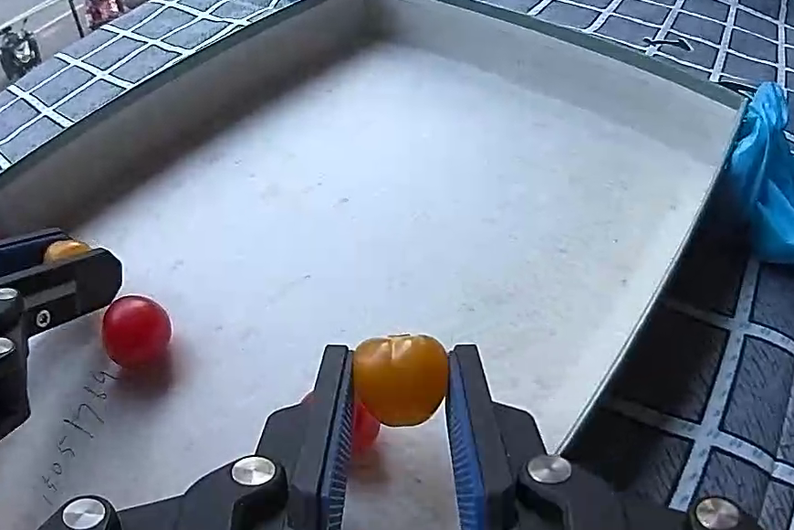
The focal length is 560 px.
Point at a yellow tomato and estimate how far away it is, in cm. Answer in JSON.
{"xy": [402, 372], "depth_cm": 11.1}
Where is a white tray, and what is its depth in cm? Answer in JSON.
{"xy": [382, 157], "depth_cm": 21.9}
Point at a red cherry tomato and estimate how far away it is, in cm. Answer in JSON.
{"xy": [134, 326], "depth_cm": 14.4}
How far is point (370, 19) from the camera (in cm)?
29.2
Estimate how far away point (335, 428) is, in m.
0.092
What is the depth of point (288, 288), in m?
0.175
